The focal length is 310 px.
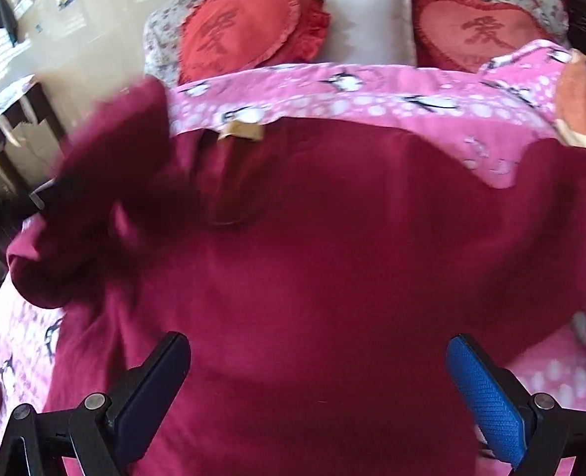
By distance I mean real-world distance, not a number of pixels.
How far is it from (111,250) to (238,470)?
220 millimetres

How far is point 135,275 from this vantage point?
0.244 metres

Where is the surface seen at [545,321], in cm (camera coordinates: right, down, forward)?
(15.4, 5.0, 13.5)

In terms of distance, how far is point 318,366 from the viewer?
0.528 ft

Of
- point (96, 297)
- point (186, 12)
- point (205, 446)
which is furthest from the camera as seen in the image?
point (186, 12)

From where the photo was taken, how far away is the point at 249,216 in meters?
0.222

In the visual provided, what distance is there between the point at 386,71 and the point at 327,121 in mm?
141

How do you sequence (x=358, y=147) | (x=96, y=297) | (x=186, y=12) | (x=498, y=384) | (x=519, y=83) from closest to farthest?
(x=498, y=384) → (x=358, y=147) → (x=96, y=297) → (x=519, y=83) → (x=186, y=12)

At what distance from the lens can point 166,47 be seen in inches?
29.35

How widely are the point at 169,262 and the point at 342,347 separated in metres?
0.154

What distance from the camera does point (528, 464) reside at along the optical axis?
0.036 m

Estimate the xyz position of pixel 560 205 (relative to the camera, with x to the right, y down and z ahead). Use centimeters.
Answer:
(18.0, -2.4, 14.8)

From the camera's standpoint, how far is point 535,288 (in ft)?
0.469

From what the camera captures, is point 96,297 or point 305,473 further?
point 96,297

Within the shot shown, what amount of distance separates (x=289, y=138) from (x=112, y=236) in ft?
0.607

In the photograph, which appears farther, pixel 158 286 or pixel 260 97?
pixel 260 97

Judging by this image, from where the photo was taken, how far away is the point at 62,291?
0.231 m

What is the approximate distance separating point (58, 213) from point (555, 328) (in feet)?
1.091

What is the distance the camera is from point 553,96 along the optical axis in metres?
0.267

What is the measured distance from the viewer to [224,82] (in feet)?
1.143

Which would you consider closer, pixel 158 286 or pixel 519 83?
pixel 158 286

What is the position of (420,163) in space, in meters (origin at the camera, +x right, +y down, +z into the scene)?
(0.088, -0.053, 0.196)
